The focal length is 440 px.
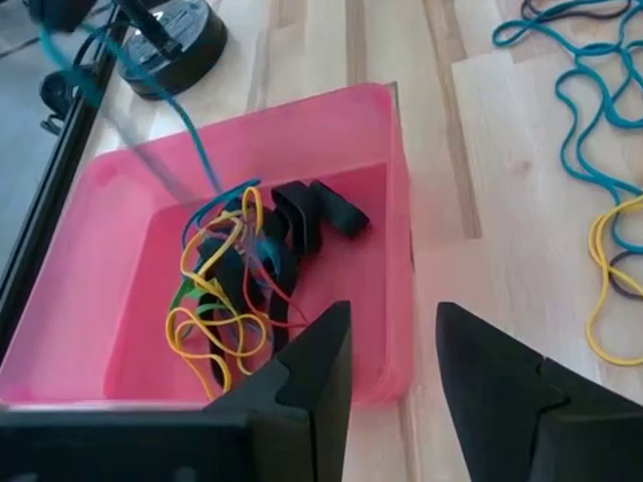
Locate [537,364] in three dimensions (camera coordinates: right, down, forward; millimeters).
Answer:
(36, 21, 69)

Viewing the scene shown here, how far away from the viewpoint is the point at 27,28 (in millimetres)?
3282

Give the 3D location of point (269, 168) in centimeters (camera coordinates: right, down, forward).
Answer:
(-3.9, -5.6, 33.9)

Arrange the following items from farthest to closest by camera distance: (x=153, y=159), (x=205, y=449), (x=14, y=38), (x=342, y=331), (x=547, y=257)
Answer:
(x=14, y=38)
(x=153, y=159)
(x=547, y=257)
(x=342, y=331)
(x=205, y=449)

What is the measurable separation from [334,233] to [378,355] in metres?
0.092

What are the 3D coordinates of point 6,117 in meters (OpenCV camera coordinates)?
(-1.892, -0.746, 2.753)

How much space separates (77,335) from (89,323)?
13mm

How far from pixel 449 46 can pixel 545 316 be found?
230mm

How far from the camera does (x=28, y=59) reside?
3011mm

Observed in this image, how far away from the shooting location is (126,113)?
0.497 meters

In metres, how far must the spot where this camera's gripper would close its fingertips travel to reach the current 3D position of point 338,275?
0.178

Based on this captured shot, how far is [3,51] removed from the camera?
3.254m

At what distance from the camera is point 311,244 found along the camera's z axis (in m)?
0.292

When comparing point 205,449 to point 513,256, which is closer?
point 205,449

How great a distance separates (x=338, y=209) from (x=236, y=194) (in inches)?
3.18

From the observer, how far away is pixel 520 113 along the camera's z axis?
0.284 m

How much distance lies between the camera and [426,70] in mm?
339

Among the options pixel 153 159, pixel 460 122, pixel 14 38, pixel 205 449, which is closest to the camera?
pixel 205 449

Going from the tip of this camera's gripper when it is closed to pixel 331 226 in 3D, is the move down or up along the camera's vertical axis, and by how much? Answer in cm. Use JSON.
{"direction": "up", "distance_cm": 3.0}

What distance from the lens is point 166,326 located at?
307 millimetres

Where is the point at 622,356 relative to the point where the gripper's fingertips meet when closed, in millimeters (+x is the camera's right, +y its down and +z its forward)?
(127, 36, 90)

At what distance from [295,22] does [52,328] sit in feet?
1.150

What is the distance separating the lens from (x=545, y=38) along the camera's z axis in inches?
11.93

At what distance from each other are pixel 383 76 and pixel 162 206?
220mm

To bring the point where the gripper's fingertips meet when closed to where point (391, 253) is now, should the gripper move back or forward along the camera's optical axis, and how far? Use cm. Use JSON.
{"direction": "forward", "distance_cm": 9.8}

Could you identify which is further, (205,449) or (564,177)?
(564,177)

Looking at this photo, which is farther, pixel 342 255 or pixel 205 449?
pixel 342 255
